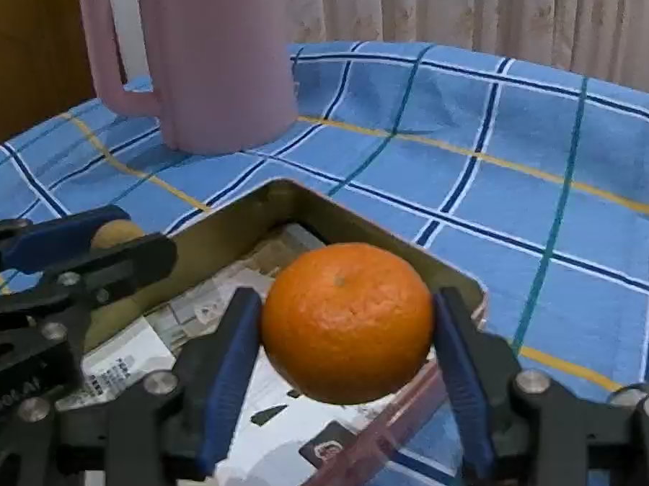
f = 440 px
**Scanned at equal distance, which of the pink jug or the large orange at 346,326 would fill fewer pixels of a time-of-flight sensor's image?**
The large orange

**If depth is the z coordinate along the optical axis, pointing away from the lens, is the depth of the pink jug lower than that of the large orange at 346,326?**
No

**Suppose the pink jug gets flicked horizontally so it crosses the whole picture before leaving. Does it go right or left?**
Right

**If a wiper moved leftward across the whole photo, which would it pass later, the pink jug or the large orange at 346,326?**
The pink jug

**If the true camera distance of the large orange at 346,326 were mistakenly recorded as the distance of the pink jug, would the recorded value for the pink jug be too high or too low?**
Too low

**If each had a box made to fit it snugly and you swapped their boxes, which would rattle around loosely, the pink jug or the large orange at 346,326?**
The large orange

